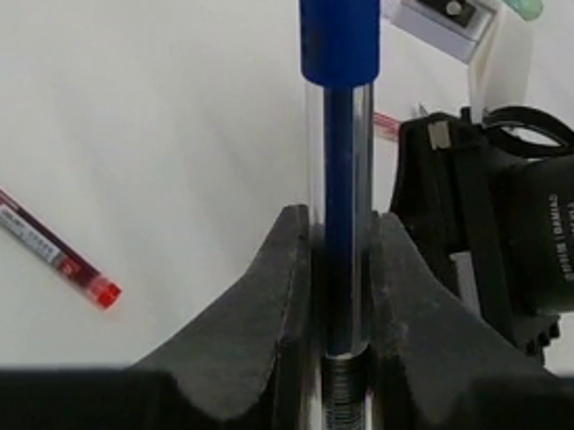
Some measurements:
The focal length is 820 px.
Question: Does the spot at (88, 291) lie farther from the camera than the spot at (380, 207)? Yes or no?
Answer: No

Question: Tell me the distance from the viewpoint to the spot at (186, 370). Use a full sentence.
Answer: From where the picture was taken, the spot at (186, 370) is about 8.1 centimeters away.

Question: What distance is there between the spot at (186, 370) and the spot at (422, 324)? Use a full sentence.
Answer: The direct distance between the spot at (186, 370) and the spot at (422, 324) works out to 2.8 centimeters.

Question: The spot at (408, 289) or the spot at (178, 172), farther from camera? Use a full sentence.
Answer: Depth comparison of the spot at (408, 289) and the spot at (178, 172): the farther is the spot at (178, 172).

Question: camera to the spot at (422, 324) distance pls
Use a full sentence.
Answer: Along the camera's viewing axis, the spot at (422, 324) is 9.3 centimeters out.

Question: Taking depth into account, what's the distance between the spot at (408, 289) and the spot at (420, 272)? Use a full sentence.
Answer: The vector from the spot at (408, 289) to the spot at (420, 272) has a length of 0.7 centimeters.

